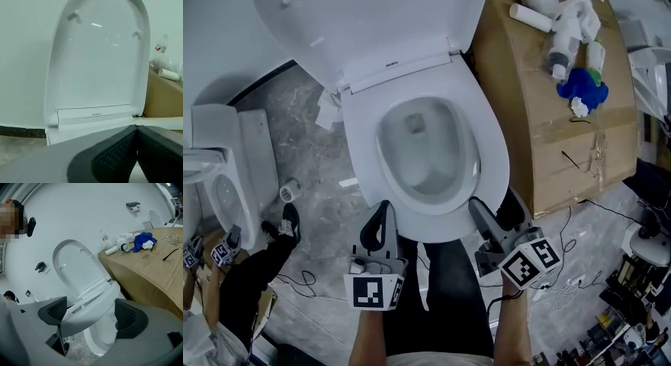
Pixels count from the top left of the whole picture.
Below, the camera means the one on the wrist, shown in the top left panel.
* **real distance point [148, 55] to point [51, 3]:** 538 millimeters
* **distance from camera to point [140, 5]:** 380 millimeters
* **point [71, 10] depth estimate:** 346 millimeters
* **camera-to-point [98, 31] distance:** 402 millimeters
